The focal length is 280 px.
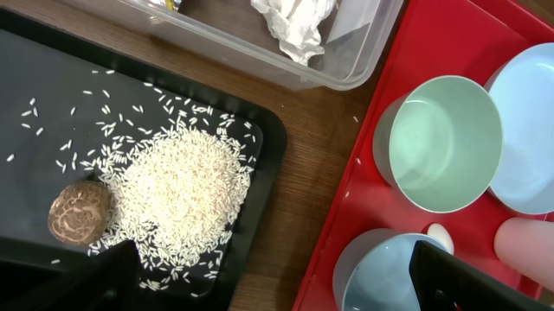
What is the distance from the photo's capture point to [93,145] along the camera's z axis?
0.216 meters

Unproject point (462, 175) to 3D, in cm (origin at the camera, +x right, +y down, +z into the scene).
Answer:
(18.1, 1.9, 27.3)

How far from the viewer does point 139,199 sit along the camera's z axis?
228 mm

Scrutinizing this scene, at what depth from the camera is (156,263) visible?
23.6 cm

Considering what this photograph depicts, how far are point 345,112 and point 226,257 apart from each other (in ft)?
0.571

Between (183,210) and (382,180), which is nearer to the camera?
(183,210)

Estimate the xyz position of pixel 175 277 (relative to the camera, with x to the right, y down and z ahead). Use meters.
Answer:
(-0.089, 0.106, 0.242)

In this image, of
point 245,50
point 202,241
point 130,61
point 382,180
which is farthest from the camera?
point 382,180

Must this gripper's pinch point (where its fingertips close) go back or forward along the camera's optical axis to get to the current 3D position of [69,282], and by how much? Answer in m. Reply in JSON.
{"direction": "back", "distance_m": 0.030}

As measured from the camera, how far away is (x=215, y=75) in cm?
23.6

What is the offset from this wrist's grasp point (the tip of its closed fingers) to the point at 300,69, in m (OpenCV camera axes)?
(0.013, -0.081, 0.057)

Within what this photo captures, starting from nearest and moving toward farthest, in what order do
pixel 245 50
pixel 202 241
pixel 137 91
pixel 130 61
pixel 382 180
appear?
1. pixel 245 50
2. pixel 130 61
3. pixel 137 91
4. pixel 202 241
5. pixel 382 180

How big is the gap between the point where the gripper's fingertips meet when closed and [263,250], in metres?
0.176

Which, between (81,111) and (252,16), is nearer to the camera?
(81,111)

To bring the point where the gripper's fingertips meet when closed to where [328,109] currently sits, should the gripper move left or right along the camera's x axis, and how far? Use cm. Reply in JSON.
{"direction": "right", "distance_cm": 4.9}

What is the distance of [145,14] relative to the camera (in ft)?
0.467

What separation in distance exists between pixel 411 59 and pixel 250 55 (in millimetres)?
201

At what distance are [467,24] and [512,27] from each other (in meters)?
0.057

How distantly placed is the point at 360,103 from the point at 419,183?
0.104m

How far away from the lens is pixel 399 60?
0.274 meters

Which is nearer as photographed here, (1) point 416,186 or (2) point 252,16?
(2) point 252,16

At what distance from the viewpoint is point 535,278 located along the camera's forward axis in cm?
28.2

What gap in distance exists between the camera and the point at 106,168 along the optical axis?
220 millimetres

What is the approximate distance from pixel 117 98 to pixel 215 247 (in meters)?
0.147

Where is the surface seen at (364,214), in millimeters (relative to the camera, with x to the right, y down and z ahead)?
(88, 59, 282)

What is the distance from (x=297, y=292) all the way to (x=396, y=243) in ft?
0.365

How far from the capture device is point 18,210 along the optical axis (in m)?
0.210
